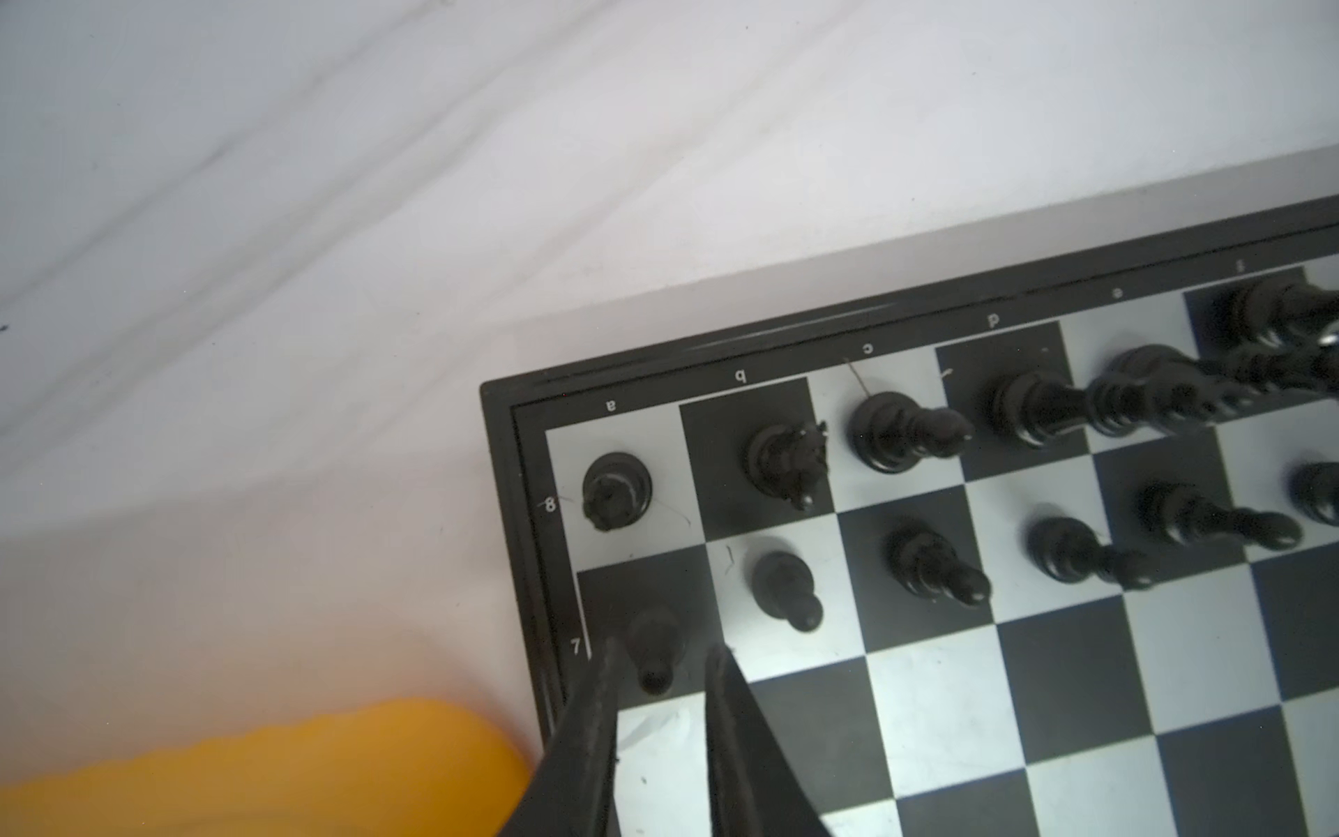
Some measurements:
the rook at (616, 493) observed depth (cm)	10.4
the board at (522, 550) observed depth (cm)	12.3
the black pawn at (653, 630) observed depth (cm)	11.9
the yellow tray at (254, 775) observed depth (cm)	13.7
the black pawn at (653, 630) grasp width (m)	0.015
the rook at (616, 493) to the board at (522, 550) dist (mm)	37
